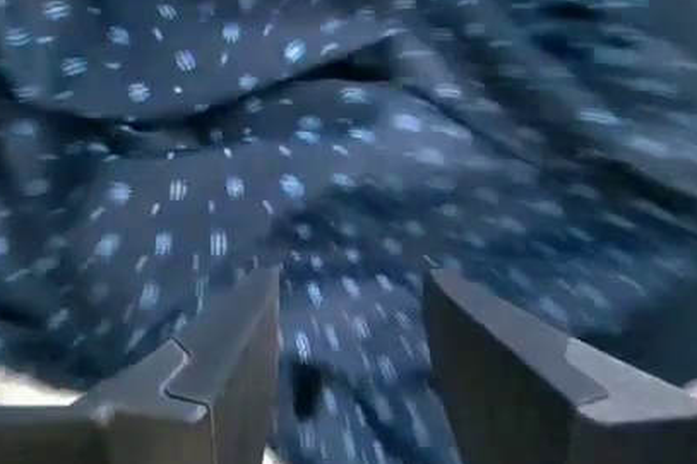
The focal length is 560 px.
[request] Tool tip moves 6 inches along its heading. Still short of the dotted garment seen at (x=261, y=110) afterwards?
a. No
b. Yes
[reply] a
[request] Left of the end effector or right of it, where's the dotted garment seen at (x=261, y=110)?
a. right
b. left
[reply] b
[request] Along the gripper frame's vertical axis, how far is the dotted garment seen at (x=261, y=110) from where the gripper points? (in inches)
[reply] Up: 0.6 inches.
